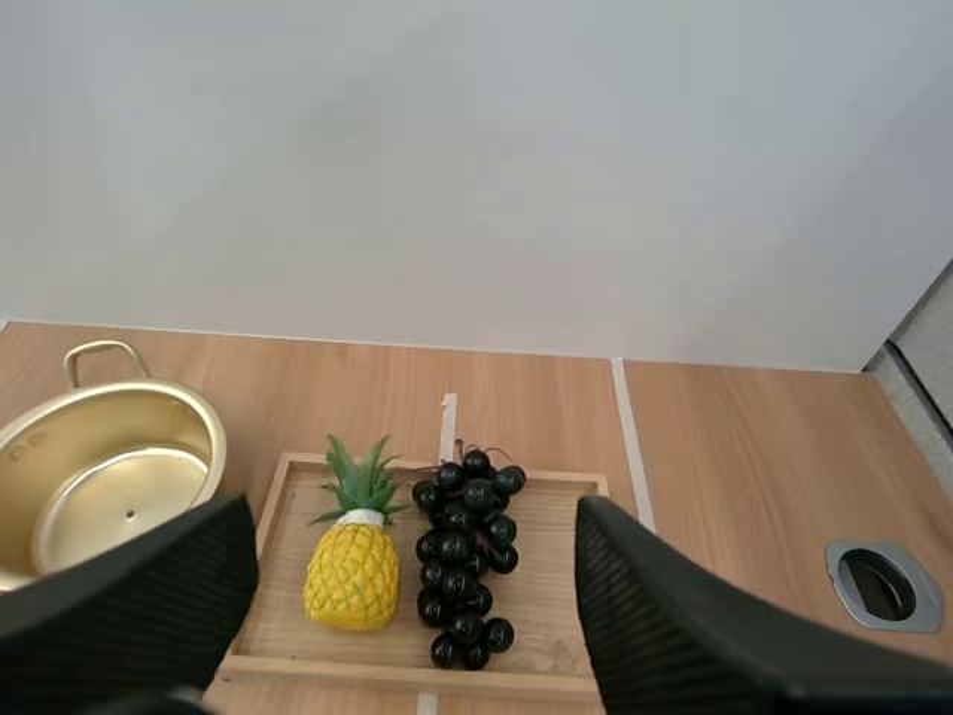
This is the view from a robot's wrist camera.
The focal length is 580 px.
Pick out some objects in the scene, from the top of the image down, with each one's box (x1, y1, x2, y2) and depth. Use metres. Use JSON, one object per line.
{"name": "gold metal pot", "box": [0, 341, 226, 591], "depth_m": 0.449}
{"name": "yellow toy pineapple", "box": [304, 435, 408, 630], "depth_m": 0.355}
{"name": "black grape bunch", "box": [412, 439, 526, 670], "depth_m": 0.396}
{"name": "wooden tray", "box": [220, 453, 608, 703], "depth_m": 0.382}

